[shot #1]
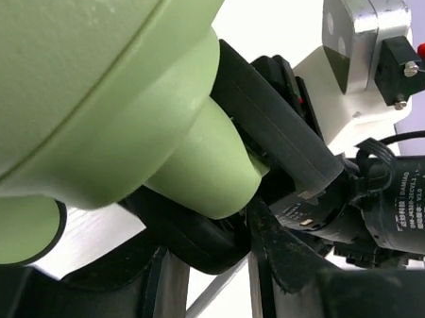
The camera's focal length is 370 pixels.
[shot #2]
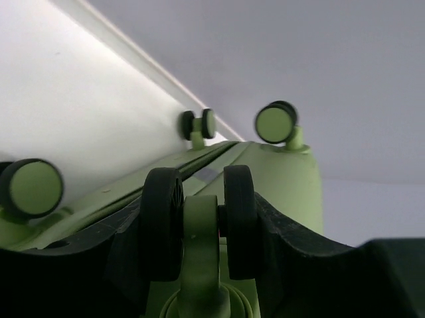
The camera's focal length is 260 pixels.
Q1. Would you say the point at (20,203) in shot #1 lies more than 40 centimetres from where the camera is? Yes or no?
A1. No

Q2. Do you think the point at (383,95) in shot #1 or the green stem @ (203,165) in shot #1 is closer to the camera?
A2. green stem @ (203,165) in shot #1

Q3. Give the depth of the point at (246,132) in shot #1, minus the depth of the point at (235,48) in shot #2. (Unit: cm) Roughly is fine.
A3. -26

